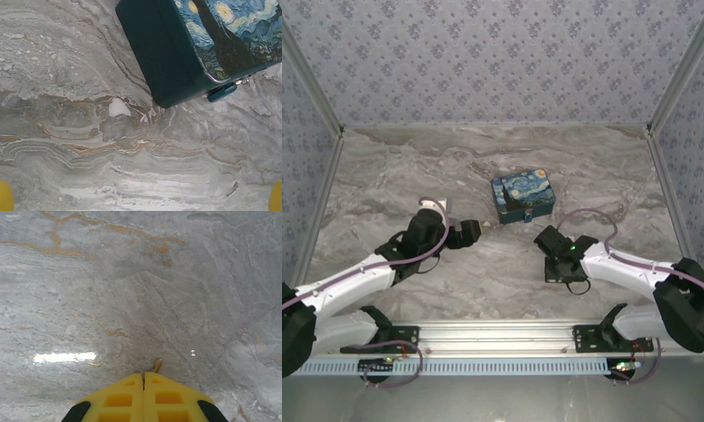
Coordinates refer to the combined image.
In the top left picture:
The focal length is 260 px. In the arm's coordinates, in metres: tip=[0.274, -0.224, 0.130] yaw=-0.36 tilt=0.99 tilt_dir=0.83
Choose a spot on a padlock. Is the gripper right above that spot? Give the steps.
Padlock: at (222, 93)
Spot straight below the gripper: (59, 207)
Error right in the image: about 0.157 m
Error up in the image: about 0.120 m
Image right, in the arm's axes = (cos(yaw), sin(yaw)) = (cos(-0.36), sin(-0.36)) = (0.936, -0.352)
Image up, in the arm's axes = (-sin(yaw), cos(yaw)) = (0.352, 0.936)
Move = error right * image right + error up * image up = 0.157 * (0.936, -0.352) + 0.120 * (0.352, 0.936) = (0.189, 0.057) m
New position = tip + move = (0.274, -0.224) + (0.189, 0.057) = (0.463, -0.167) m
Distance to move = sqrt(0.189^2 + 0.057^2) = 0.197 m
Lined up (within 0.02 m)? 0.197 >= 0.02, so no
